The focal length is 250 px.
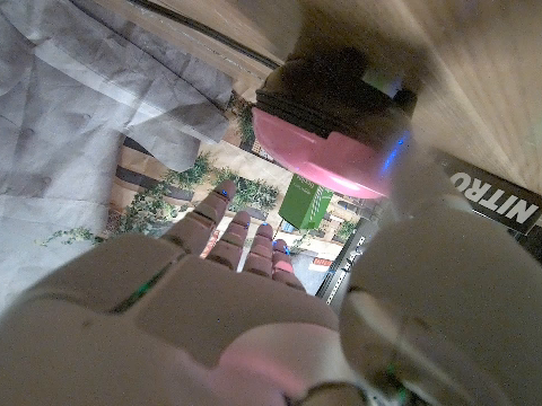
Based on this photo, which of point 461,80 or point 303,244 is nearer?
point 461,80

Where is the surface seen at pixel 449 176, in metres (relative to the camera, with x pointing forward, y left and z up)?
(0.295, -0.213, 0.029)

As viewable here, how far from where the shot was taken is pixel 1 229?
0.576m

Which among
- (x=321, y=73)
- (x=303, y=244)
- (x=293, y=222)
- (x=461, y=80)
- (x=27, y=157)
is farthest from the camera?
(x=303, y=244)

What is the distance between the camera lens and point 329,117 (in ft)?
0.435

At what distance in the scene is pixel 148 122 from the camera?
25.17 inches

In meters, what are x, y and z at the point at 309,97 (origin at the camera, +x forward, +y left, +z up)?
(0.139, -0.022, 0.053)

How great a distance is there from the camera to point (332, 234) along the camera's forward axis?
1.165m

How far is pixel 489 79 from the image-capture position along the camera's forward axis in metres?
0.105

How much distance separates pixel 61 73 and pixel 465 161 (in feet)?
2.306

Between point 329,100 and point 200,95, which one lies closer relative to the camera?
point 329,100

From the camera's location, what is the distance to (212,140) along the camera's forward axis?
2.287 feet

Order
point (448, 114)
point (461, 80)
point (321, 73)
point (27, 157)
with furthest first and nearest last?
point (27, 157)
point (448, 114)
point (321, 73)
point (461, 80)

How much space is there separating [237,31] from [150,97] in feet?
1.578

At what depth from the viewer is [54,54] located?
1.652ft

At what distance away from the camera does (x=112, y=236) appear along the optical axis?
2.263 feet

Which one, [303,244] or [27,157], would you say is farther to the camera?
[303,244]

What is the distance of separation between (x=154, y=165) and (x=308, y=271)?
82.0 cm

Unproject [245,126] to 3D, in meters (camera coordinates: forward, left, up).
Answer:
(0.733, 0.071, 0.200)

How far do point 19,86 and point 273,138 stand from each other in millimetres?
609

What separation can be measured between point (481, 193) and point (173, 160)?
2.103 feet

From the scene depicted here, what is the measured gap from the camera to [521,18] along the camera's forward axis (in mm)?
69

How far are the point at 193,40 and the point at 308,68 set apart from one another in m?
0.303
